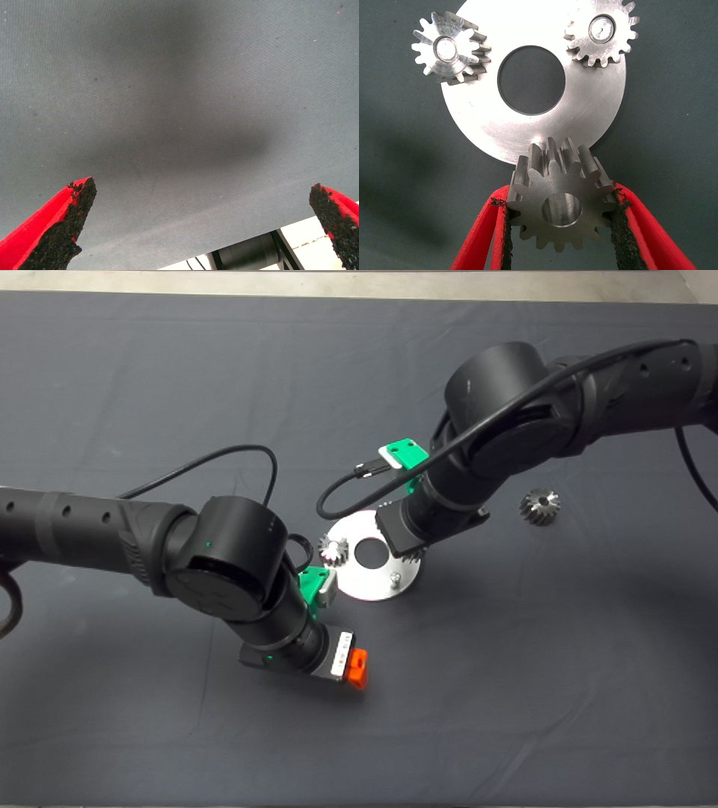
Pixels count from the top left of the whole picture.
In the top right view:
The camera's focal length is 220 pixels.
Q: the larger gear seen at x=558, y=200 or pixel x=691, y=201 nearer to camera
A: The larger gear seen at x=558, y=200
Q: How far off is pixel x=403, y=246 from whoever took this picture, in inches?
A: 8.8 in
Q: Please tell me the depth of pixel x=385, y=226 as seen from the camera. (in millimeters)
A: 215 mm
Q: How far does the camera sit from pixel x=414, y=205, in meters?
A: 0.206 m
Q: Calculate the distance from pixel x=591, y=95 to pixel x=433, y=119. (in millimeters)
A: 130 mm
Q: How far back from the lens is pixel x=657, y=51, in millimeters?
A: 154 mm
